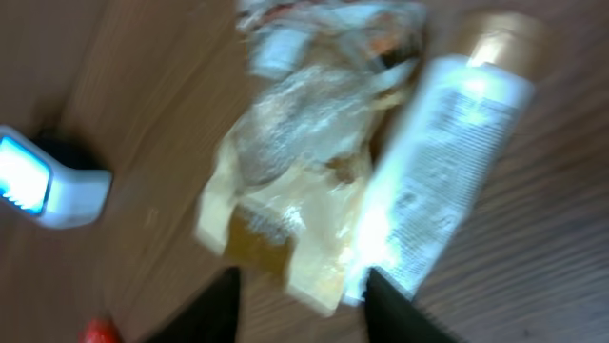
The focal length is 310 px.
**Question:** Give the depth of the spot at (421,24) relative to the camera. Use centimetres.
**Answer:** 20.2 centimetres

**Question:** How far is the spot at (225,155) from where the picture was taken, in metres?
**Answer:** 0.276 metres

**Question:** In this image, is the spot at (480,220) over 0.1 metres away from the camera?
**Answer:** Yes

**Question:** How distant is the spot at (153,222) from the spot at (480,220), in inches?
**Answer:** 14.3 inches

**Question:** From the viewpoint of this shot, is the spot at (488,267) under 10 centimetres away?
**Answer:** No

